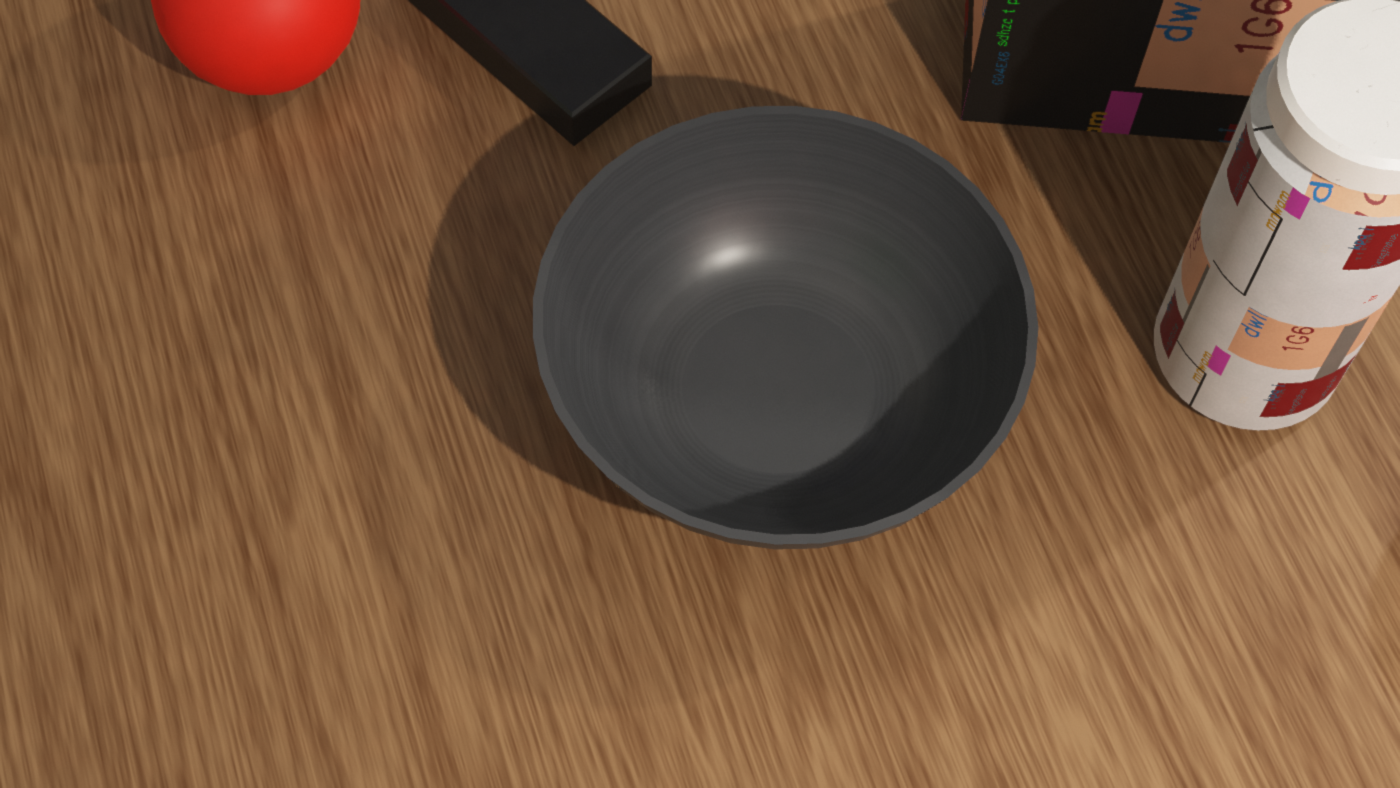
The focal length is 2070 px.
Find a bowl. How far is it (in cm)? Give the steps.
Location: (785, 326)
Endpoints: (533, 327), (1037, 327)
Apparent size = 1037 - 533 = 504 px
Actual size: about 14.9 cm
Depth = focal length * actual size / apparent size = 2070 * 14.9 / 504 = 61.2 cm
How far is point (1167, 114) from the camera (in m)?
0.693
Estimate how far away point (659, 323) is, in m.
0.659
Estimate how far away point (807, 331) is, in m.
0.663
